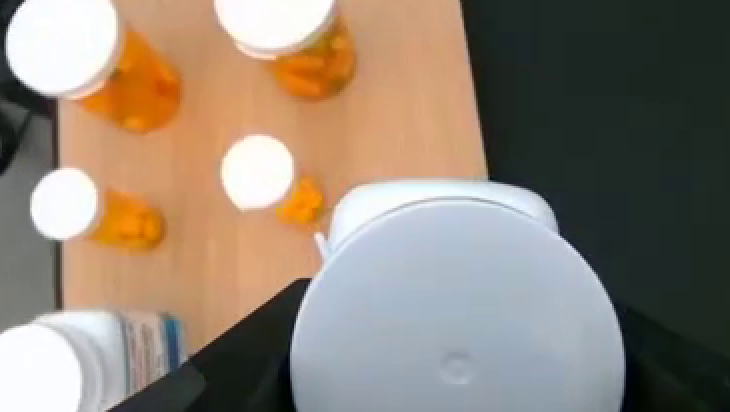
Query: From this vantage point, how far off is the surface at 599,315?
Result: About 7.6 centimetres.
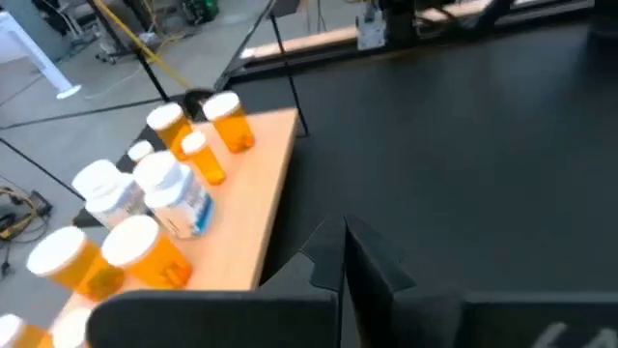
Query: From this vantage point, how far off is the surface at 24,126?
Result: About 342.2 centimetres.
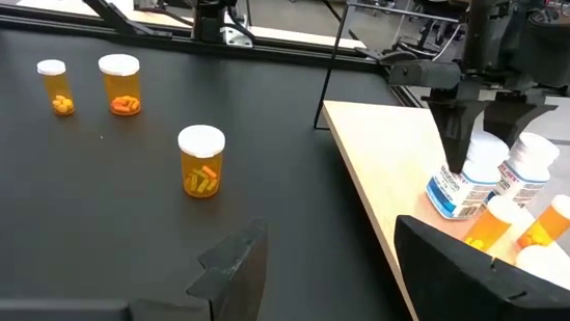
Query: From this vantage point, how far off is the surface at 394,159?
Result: About 40.2 centimetres.
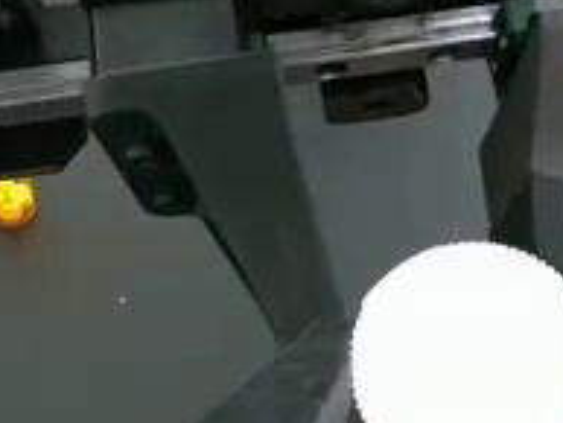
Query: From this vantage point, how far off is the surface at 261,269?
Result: About 14.4 centimetres.
